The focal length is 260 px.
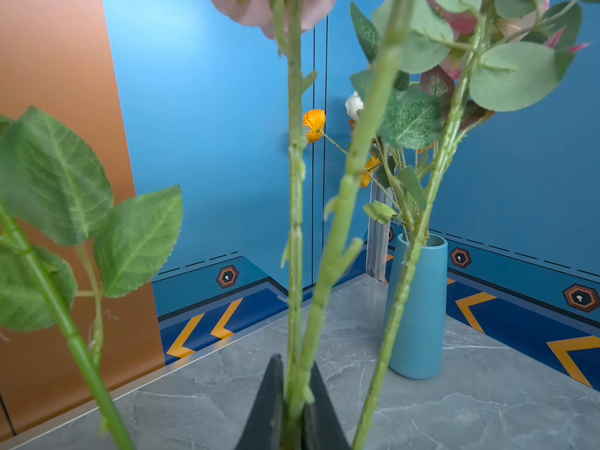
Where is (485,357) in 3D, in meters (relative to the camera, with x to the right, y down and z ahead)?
(0.336, 0.224, 0.492)

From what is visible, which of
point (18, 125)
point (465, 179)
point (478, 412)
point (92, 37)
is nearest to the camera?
point (18, 125)

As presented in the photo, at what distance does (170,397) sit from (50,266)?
0.394 m

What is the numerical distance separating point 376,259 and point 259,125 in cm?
50.3

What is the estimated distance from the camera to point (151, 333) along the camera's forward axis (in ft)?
1.520

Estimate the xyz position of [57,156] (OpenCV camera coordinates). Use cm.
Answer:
(-9.9, -2.6, 10.3)

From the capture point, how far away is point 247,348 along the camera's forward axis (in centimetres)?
50.4

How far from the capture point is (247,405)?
0.402 meters

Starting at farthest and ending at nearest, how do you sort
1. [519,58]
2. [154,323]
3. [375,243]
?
[375,243]
[154,323]
[519,58]

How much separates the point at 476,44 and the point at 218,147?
40.8cm

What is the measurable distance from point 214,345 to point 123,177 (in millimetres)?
341

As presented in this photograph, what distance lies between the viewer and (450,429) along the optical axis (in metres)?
0.375

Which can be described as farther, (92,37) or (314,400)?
(92,37)

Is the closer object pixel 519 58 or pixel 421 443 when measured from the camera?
pixel 519 58

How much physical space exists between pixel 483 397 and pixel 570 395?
0.450ft

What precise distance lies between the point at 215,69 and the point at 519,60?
0.423 meters

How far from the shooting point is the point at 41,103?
0.310m

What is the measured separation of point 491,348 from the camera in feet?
1.685

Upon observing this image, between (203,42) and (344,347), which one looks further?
(344,347)

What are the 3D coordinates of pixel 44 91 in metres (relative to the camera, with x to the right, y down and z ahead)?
(-0.317, -0.155, 0.310)

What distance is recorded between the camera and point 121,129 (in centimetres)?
36.7

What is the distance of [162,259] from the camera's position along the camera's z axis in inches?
4.35

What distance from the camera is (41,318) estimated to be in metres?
0.107
